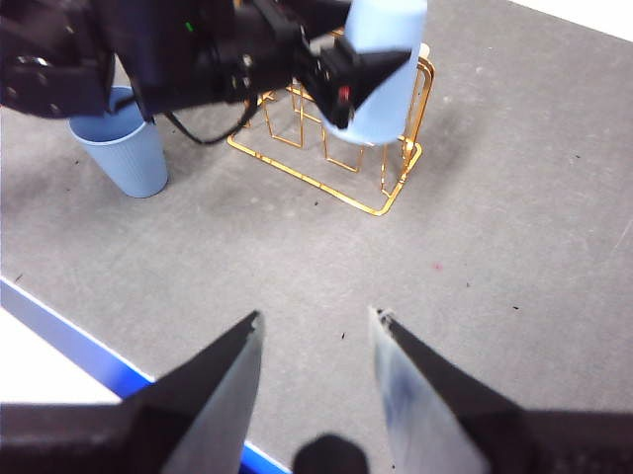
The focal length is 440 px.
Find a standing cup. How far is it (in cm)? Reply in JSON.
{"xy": [127, 148], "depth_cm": 44.3}
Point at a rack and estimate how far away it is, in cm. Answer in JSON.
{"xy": [382, 210], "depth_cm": 52.1}
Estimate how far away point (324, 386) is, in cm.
42.2
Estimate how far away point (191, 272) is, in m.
0.476
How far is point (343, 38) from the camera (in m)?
0.314
